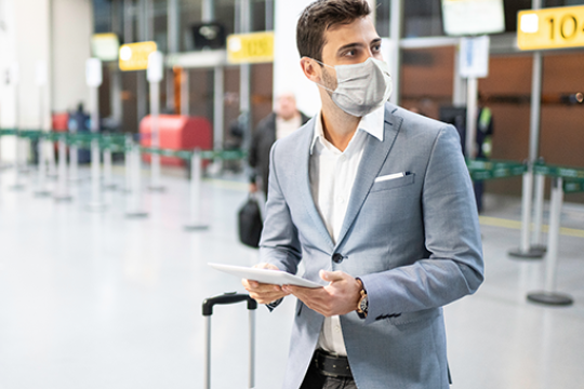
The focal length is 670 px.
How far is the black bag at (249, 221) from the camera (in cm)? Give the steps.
Edges: (250, 194), (250, 247)
Physical size ~ 39.9 cm
Size in the image = 247 - 194 = 53 px
Depth = focal length * physical size / size in the image = 670 * 39.9 / 53 = 504.4 cm
